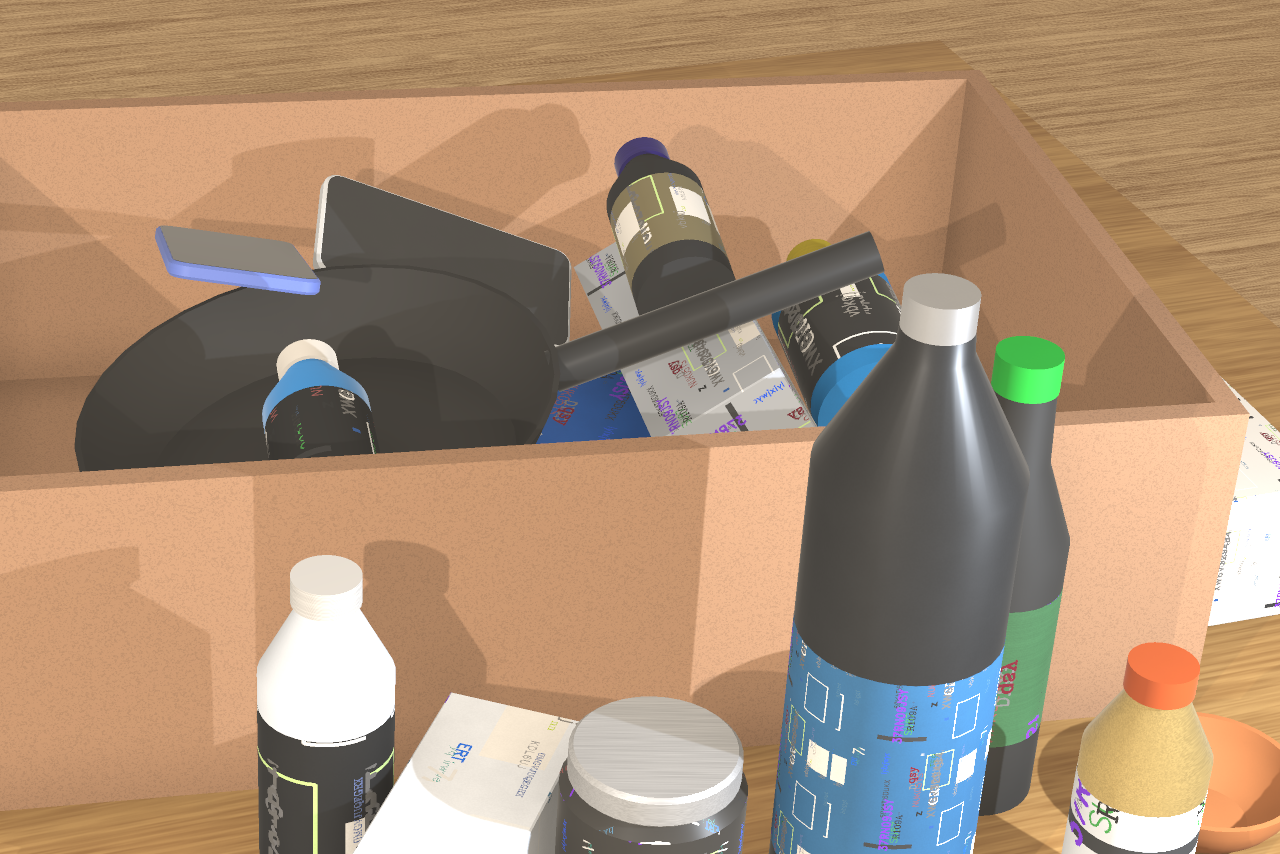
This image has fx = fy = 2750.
The distance from the camera to the point at (563, 329) is five feet.
Between the bottle at (663, 227) and the point at (917, 144), the distance is one foot.
Depth-wise, of the phone at (441, 245) and the jar at (652, 782), the nearer is the jar.
Comparing the point at (917, 144) with the bottle at (663, 227), the nearer to the camera is the bottle at (663, 227).
